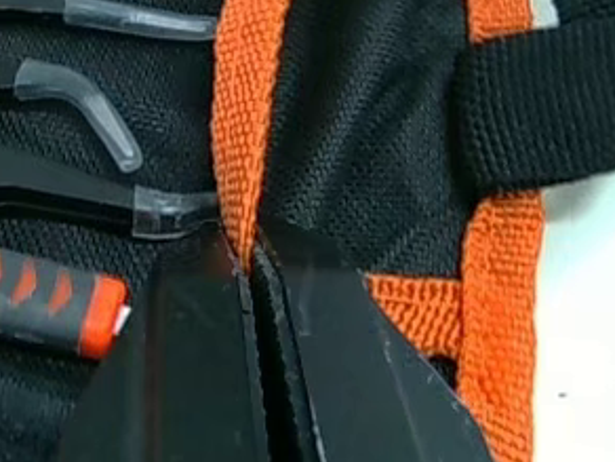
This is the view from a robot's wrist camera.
**please estimate depth for pixel [251, 174]
(in centimeters)**
10.2cm.

**What's the camera depth reading for the strap at [578, 47]? (in centimeters)**
11.7cm.

**Figure out whether pixel [441, 26] or pixel [439, 431] is nearer the camera.**
Pixel [439, 431].

**Is pixel [22, 85] less than 7cm out from the lens?**
Nope.

**How far away does pixel [91, 306] sit from the point where this was shot? (in centimeters)**
9.6cm.

**Give an estimate of the distance between the strap at [578, 47] and pixel [441, 26]. (in centimeters)**
1.9cm.

